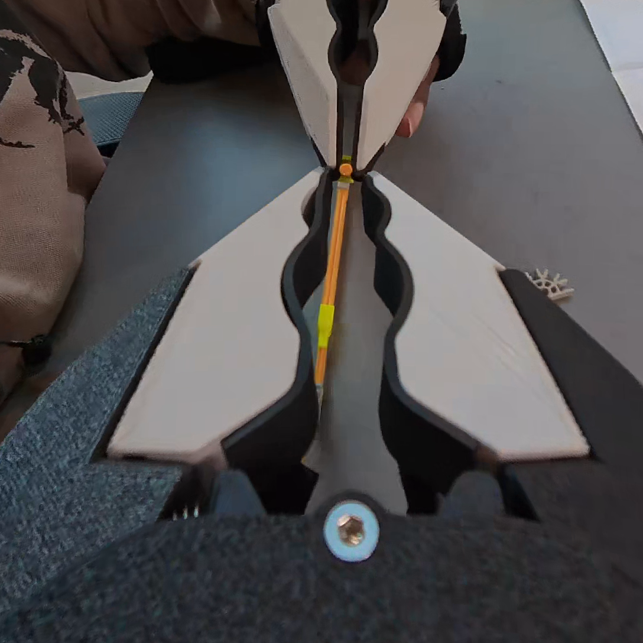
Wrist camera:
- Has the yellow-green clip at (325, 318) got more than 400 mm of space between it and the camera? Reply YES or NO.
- NO.
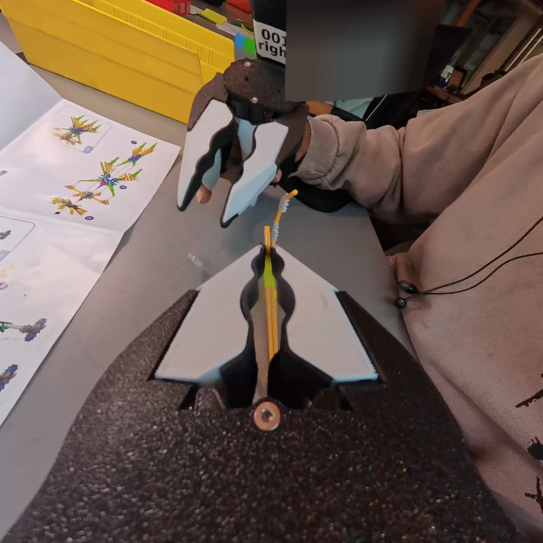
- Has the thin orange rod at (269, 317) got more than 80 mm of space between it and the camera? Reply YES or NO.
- YES.
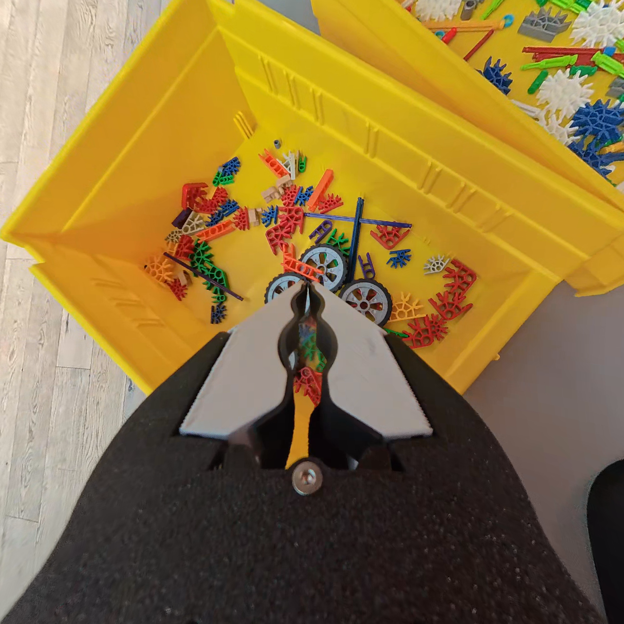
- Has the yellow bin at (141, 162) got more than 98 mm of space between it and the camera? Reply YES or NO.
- YES.
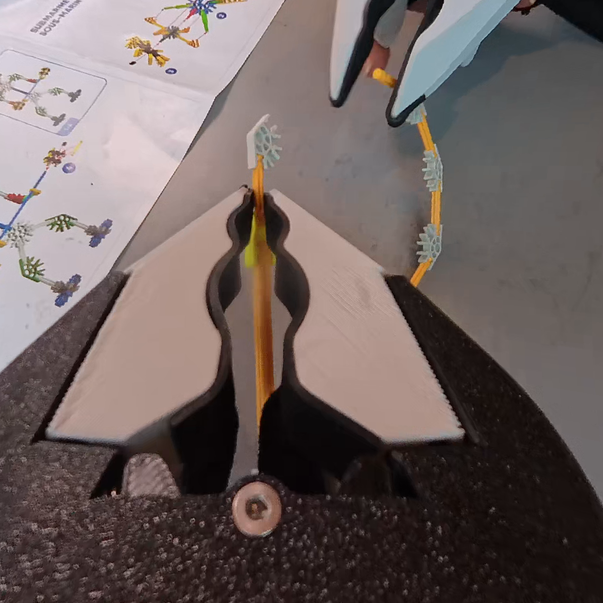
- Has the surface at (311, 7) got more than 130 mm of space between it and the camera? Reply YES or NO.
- YES.
